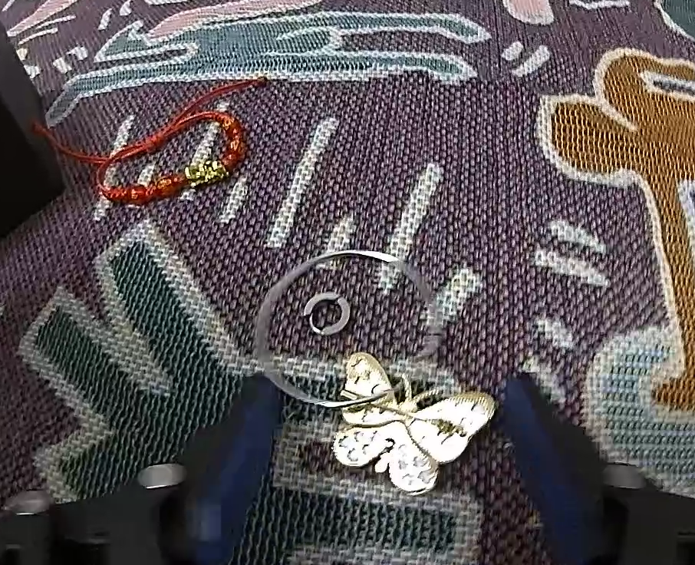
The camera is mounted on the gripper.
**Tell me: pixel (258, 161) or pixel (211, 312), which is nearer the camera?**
pixel (211, 312)

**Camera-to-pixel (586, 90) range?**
17.8cm

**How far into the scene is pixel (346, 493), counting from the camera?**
11.3cm

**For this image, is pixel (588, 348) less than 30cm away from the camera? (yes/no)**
yes

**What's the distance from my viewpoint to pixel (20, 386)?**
13.4cm

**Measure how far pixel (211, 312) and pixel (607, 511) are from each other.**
11.9cm

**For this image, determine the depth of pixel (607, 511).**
6.6cm

